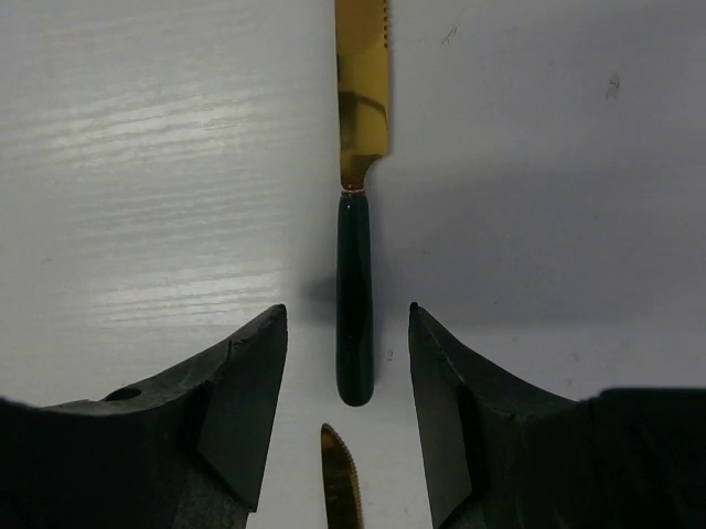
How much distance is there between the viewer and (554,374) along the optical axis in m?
0.170

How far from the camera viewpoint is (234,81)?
136mm

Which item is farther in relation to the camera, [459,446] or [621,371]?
[621,371]

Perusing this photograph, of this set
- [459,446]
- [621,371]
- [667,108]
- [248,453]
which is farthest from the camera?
[621,371]

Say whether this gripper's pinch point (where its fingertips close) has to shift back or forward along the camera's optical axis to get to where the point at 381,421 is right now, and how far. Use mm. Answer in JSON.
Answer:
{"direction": "forward", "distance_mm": 31}

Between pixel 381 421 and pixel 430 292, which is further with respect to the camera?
pixel 381 421

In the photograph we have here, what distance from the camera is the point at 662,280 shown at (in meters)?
0.156

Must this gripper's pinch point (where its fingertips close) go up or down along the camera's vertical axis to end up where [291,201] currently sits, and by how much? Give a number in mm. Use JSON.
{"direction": "up", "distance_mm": 39}

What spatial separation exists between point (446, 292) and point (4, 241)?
16.2cm

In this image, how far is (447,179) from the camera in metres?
0.145

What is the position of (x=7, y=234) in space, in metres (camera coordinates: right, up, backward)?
(-0.128, 0.010, -0.155)

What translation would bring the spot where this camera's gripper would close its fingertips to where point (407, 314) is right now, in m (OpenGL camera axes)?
(0.023, -0.001, -0.013)

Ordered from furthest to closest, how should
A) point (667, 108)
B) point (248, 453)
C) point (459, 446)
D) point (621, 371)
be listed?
point (621, 371) > point (667, 108) > point (248, 453) > point (459, 446)

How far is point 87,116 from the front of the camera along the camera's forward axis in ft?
0.460

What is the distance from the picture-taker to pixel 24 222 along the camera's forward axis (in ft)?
0.503

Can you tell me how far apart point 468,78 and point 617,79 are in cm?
4.6

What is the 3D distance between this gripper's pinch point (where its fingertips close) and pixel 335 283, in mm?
15

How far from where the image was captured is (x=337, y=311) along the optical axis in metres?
0.158

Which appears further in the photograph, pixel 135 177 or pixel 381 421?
pixel 381 421

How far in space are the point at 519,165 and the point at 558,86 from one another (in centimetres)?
2.6

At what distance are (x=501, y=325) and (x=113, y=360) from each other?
154 mm

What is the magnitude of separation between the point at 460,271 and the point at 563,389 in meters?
0.068

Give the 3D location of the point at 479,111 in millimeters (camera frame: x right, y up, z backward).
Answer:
(38, 48, -137)

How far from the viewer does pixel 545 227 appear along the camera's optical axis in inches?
5.90

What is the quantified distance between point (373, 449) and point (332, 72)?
149 millimetres

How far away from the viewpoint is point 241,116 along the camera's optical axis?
5.49 inches

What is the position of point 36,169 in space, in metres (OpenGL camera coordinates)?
(-0.111, 0.032, -0.147)
